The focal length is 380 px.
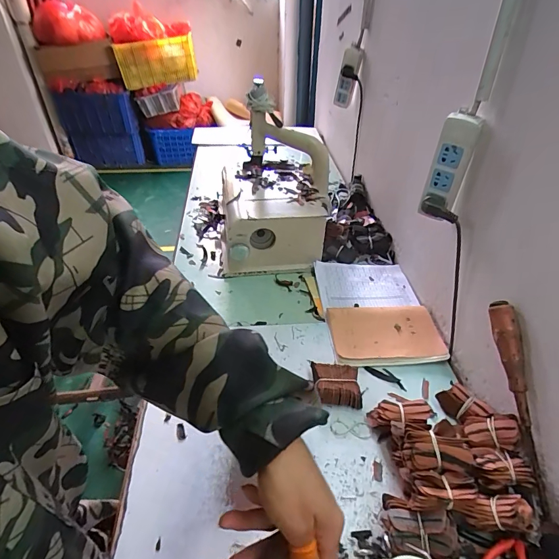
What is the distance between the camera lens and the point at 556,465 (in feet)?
1.524

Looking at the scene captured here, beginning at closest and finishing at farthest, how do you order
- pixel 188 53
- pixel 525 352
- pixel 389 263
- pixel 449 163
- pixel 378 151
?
pixel 525 352
pixel 449 163
pixel 389 263
pixel 378 151
pixel 188 53

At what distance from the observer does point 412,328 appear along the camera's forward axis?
2.392 feet

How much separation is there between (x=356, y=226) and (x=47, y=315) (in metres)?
0.834

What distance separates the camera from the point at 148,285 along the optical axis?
0.331 metres

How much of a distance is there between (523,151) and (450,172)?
0.109m

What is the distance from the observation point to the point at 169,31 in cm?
238.3

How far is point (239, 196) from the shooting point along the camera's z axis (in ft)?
2.900

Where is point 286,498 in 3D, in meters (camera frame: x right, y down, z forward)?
(0.005, 0.162, 0.279)

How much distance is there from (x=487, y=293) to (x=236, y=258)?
50.5cm

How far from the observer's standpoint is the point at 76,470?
409mm

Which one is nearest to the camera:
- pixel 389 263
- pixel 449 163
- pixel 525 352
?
pixel 525 352

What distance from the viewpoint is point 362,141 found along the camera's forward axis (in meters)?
1.040

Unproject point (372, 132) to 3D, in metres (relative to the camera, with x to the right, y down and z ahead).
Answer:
(0.253, -0.399, 1.021)

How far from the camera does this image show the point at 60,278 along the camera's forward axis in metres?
0.274

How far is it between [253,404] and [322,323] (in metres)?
0.469

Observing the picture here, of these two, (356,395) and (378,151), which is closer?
(356,395)

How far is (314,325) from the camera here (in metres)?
0.752

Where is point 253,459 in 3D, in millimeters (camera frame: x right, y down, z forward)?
(-21, 143, 299)

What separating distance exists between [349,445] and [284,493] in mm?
314

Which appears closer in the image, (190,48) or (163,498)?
(163,498)

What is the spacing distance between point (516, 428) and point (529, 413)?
0.030 meters

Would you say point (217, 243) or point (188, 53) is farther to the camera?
point (188, 53)
